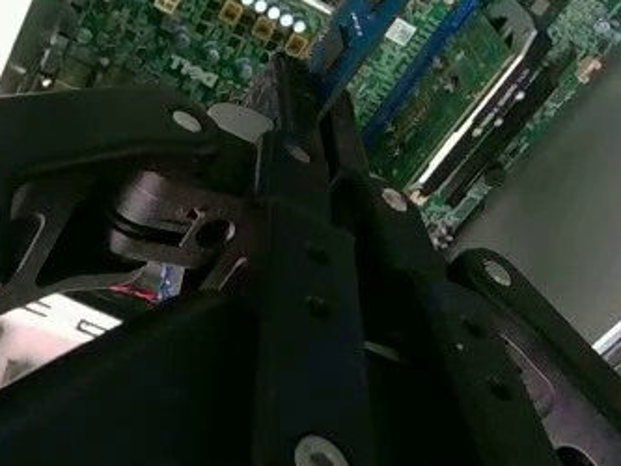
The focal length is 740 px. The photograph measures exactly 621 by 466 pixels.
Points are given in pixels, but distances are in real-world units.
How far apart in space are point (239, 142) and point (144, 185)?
0.024m

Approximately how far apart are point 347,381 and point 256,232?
0.030m

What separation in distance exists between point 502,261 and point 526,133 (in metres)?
0.291

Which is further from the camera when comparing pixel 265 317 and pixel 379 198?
pixel 379 198

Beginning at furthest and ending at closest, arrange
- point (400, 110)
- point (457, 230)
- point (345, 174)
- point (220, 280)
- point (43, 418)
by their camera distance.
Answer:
point (457, 230) → point (400, 110) → point (345, 174) → point (220, 280) → point (43, 418)

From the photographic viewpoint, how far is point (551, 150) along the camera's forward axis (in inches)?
15.49

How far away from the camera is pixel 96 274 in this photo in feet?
0.348

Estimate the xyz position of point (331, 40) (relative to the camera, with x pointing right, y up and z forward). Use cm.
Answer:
(0.4, 4.2, 15.8)

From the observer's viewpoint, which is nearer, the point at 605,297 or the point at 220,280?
the point at 220,280

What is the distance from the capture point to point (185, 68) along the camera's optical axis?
0.371 metres

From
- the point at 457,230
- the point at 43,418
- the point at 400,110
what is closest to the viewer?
the point at 43,418

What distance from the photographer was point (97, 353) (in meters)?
0.076

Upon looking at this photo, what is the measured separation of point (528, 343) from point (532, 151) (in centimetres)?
30.9

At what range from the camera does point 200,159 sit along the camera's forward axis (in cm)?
11.1

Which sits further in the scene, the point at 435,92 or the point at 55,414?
the point at 435,92

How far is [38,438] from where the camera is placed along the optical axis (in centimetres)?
6.4

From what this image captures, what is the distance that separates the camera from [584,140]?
1.221ft

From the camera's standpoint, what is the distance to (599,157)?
356 millimetres

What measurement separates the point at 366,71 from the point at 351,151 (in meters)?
0.248

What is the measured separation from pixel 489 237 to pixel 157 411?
0.360 m

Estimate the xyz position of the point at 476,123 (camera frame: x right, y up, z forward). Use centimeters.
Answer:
(7.1, 4.7, 32.1)

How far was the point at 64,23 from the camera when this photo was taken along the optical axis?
35.5 centimetres

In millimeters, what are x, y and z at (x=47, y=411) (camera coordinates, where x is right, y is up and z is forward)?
(-24, -16, 67)
